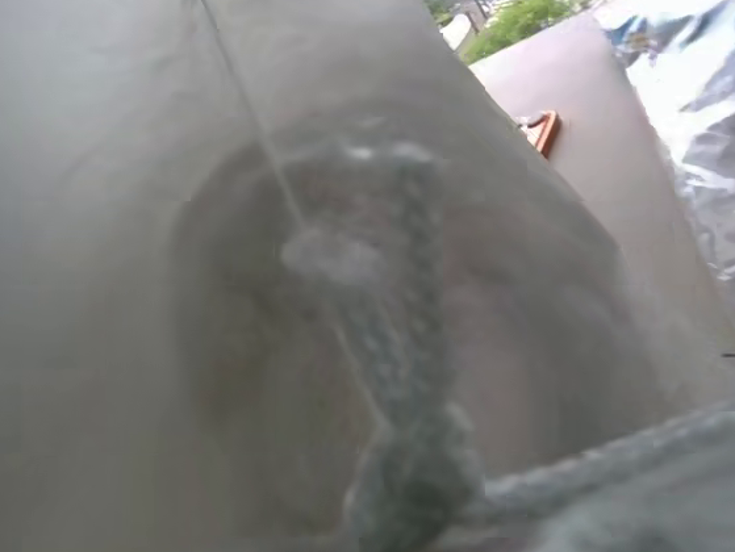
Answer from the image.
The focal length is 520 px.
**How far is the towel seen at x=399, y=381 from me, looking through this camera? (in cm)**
approximately 7 cm

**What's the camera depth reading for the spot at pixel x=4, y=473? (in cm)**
approximately 7 cm

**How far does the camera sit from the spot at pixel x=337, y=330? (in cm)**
approximately 8 cm

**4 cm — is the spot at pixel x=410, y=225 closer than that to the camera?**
no

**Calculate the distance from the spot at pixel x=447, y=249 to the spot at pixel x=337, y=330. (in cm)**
approximately 3 cm

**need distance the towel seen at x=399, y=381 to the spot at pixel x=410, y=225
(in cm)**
approximately 3 cm

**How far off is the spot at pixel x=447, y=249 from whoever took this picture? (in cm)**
approximately 10 cm

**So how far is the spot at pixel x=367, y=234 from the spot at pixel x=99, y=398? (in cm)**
approximately 5 cm

